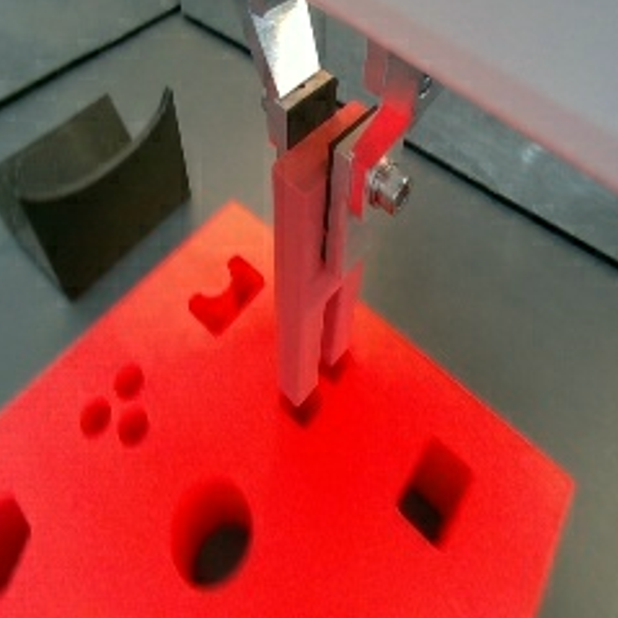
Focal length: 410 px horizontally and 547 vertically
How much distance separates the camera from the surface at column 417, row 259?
32.6 cm
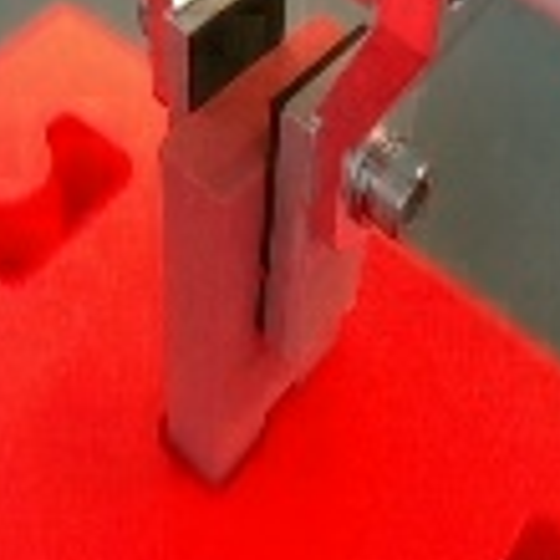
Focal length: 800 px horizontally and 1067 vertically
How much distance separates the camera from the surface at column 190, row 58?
13.0 cm
